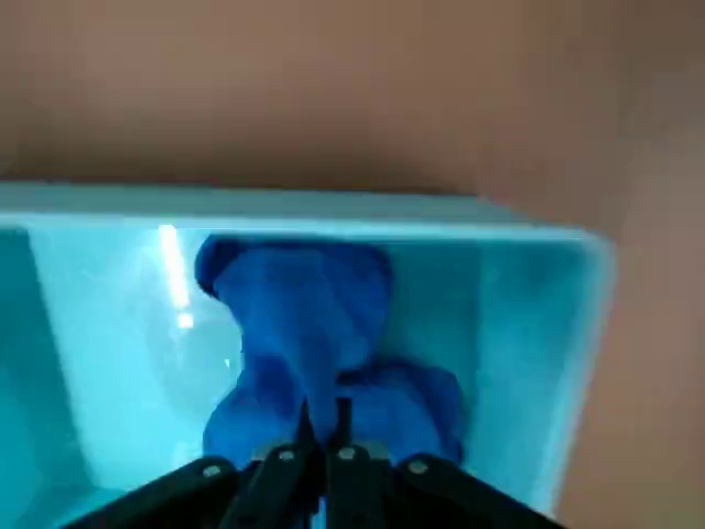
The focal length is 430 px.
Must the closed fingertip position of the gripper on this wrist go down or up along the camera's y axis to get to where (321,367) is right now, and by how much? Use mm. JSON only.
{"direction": "up", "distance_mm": 18}

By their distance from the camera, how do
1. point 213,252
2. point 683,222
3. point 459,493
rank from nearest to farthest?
point 459,493 < point 213,252 < point 683,222

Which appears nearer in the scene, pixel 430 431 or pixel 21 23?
pixel 430 431

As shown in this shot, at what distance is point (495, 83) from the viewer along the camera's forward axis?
211mm

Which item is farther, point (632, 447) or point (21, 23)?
point (632, 447)

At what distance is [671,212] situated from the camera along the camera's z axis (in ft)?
0.748

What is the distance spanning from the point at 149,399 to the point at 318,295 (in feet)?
0.580

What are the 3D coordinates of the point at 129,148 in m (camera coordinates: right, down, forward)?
(-0.122, -0.064, 0.229)

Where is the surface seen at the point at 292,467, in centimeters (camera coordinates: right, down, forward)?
(-1.5, 4.9, 10.3)

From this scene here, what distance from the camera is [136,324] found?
0.858 ft

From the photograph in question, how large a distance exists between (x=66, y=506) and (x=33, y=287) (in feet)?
0.518

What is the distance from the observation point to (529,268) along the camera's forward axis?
18.9 cm

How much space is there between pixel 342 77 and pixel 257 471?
0.183 metres

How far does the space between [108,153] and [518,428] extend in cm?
25.1

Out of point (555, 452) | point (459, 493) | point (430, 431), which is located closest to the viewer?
point (459, 493)

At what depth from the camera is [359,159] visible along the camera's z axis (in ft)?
0.742

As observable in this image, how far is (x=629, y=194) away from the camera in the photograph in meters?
0.226

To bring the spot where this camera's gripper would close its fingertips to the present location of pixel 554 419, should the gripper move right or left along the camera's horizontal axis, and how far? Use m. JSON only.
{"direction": "right", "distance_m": 0.084}

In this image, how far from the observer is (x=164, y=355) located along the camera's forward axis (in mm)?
268

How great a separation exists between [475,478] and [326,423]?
0.047 m

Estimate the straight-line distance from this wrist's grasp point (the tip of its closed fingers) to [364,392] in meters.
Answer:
0.024

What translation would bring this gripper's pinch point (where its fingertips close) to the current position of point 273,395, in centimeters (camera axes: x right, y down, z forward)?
(-2.2, -0.5, 0.8)

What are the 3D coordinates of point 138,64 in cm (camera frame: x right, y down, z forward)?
(-11.0, -10.3, 21.5)

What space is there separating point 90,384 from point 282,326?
0.192 m

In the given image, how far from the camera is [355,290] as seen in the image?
0.195m

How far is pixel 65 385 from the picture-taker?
0.279 m

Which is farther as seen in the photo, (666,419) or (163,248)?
(666,419)
